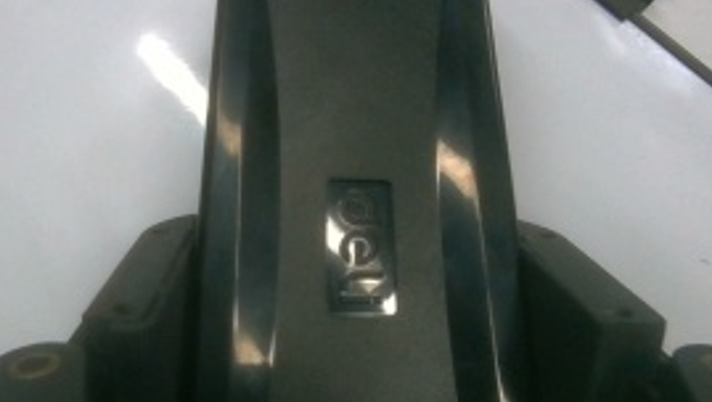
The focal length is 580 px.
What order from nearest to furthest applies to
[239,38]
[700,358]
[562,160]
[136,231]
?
1. [700,358]
2. [239,38]
3. [136,231]
4. [562,160]

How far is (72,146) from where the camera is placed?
0.120m

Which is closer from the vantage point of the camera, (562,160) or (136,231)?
(136,231)

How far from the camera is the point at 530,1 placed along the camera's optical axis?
0.498 ft

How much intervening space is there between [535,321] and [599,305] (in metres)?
0.012

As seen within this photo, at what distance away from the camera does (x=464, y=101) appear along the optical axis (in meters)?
0.091

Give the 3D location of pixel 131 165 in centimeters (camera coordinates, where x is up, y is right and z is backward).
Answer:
(0.8, -4.9, -12.0)

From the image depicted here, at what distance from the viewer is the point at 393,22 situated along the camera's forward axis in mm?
95

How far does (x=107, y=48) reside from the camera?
0.428 ft

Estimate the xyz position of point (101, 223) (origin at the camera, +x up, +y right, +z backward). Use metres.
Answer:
(-0.005, -0.052, -0.114)

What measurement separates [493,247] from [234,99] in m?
0.044

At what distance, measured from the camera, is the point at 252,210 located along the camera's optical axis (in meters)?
0.081

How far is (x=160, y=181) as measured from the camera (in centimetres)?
11.9

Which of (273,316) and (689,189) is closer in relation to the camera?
(273,316)

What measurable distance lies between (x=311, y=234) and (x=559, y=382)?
1.45 inches

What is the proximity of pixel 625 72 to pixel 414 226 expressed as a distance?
0.092 metres

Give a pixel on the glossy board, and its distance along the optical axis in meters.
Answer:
(41, 125), 0.121 meters

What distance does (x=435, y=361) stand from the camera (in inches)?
2.99

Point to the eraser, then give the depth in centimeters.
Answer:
(350, 234), 8.1 centimeters
